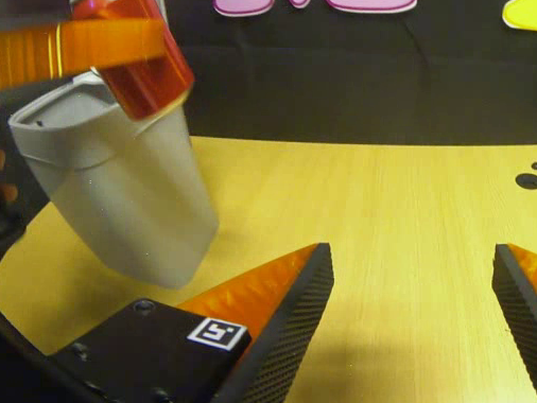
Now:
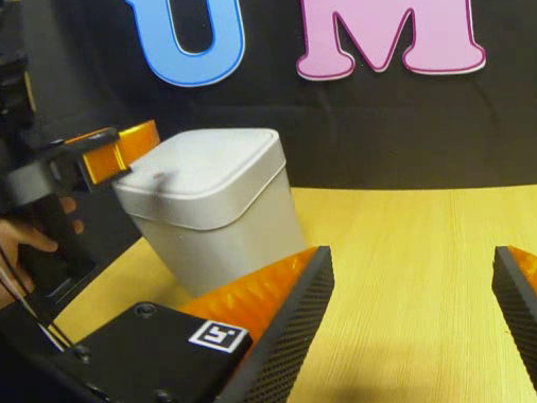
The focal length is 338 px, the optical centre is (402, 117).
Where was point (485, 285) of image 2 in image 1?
[400, 253]
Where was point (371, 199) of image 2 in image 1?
[288, 153]
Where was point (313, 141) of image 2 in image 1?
[227, 85]
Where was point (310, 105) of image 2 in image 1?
[226, 45]
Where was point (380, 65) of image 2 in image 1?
[300, 0]
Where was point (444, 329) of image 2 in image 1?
[348, 301]
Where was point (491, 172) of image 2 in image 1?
[419, 128]
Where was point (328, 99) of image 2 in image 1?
[245, 38]
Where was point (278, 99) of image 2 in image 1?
[194, 38]
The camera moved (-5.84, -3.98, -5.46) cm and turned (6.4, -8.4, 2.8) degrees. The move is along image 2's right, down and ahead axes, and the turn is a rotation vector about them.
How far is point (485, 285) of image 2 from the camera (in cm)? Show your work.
Same point in image 1: (400, 253)
Lens distortion: too large to triangulate
Depth ≈ 44.7 cm
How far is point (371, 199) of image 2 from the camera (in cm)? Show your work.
Same point in image 1: (288, 153)
Lens distortion: too large to triangulate
Depth ≈ 70.9 cm
